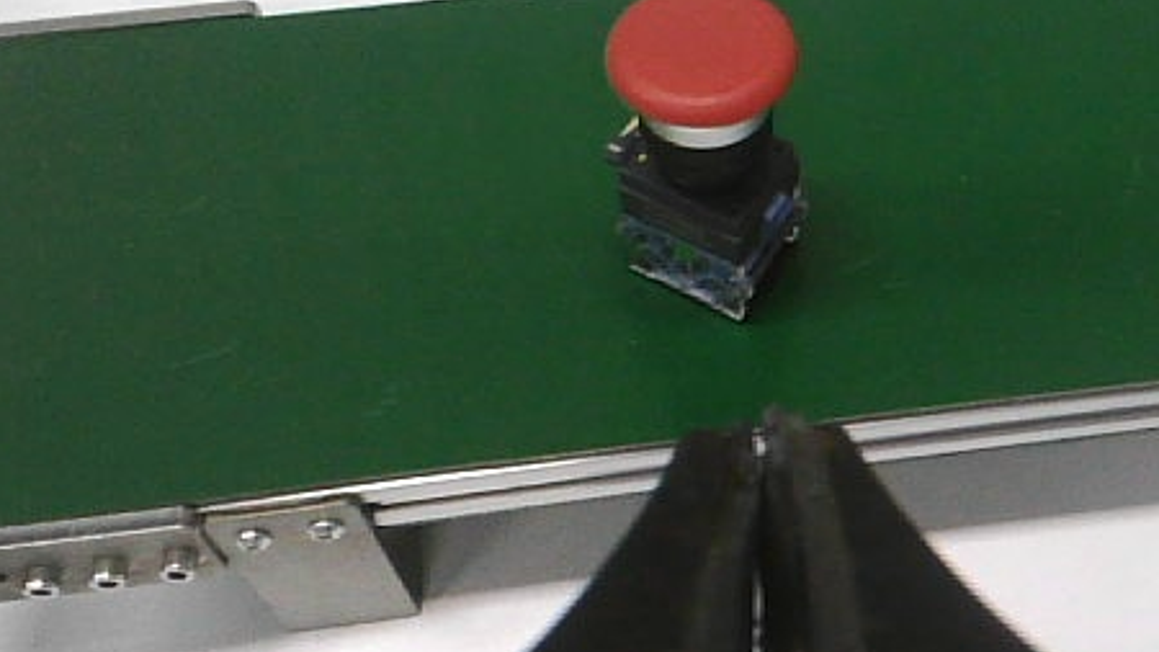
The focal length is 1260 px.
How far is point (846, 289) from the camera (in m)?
0.30
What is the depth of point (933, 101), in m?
0.34
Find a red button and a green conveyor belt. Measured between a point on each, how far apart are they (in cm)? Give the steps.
Red button: at (704, 52), depth ≈ 24.0 cm
Green conveyor belt: at (245, 258), depth ≈ 31.1 cm
Difference in the image plane ≈ 12.2 cm
Depth difference = 31.1 - 24.0 = 7.1 cm
Distance = √(difference in the image plane² + depth difference²) = √(12.2² + 7.1²) = 14.1 cm
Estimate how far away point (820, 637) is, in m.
0.08
